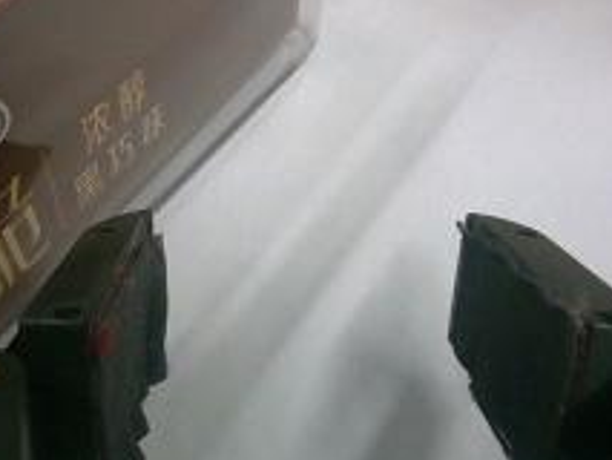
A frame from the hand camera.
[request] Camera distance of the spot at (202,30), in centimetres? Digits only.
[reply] 11.4
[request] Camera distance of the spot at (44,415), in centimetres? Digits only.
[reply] 6.4
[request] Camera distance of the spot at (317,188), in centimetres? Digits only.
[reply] 13.9
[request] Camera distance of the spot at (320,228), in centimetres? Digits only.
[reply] 13.3
